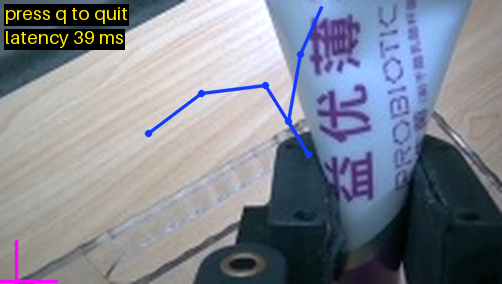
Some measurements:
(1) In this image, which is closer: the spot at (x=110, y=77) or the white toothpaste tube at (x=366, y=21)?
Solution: white toothpaste tube at (x=366, y=21)
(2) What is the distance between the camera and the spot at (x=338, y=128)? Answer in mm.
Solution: 83
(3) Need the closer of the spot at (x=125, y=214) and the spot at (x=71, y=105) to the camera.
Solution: spot at (x=125, y=214)
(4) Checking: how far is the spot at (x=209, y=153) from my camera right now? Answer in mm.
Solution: 271
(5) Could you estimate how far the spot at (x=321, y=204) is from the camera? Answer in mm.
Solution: 80
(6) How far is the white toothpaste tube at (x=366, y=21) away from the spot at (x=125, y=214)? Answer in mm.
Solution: 203
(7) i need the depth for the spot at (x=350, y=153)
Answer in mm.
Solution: 85
